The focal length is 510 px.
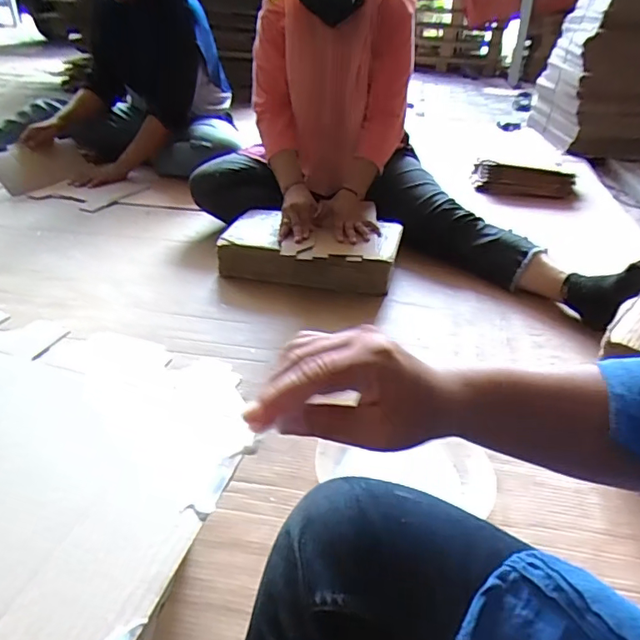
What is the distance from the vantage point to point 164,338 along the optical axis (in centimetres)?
96.4

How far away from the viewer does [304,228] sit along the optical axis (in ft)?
3.711

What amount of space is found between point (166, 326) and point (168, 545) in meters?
0.736

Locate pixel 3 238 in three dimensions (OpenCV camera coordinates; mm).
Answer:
(-825, -212, 1344)

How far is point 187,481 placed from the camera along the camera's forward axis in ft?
1.134

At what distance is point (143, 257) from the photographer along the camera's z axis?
1242 millimetres

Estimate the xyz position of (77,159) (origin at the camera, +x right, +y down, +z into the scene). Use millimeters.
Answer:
(-864, -573, 1839)

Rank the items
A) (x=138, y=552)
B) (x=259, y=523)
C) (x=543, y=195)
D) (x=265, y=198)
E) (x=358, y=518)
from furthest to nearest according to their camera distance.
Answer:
(x=543, y=195), (x=265, y=198), (x=259, y=523), (x=358, y=518), (x=138, y=552)

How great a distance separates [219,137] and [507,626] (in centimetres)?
172.4

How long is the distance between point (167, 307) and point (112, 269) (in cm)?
23.6

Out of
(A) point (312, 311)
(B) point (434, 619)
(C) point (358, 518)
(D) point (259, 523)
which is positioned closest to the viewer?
(B) point (434, 619)

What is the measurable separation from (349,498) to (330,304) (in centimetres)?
78.0

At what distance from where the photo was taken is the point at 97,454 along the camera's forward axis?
36.5 centimetres

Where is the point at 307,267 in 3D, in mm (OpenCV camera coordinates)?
(-25, -109, 1078)

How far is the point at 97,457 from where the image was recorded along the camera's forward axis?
0.364m

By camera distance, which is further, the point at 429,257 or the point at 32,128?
the point at 32,128

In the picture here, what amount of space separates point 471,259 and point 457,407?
0.926m

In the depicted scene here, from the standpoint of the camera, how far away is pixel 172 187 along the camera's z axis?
1687 millimetres

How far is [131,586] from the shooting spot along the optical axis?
284 mm

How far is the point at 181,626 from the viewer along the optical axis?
51.5cm

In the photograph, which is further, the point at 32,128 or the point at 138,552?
the point at 32,128

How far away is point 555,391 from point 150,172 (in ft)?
5.633

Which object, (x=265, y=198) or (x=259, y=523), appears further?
(x=265, y=198)
